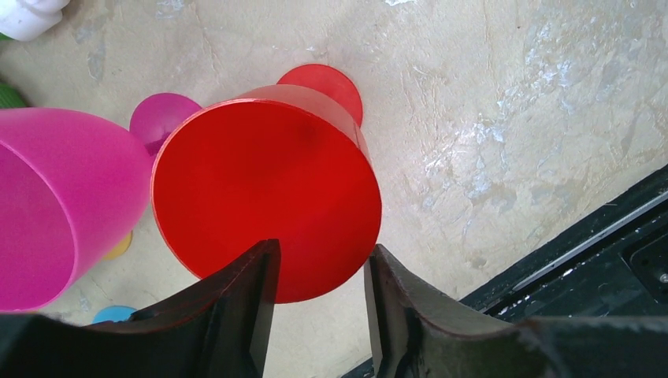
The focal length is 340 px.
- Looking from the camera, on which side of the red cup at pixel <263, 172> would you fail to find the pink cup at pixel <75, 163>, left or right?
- right
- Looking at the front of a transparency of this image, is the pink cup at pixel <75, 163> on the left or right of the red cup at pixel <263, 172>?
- left
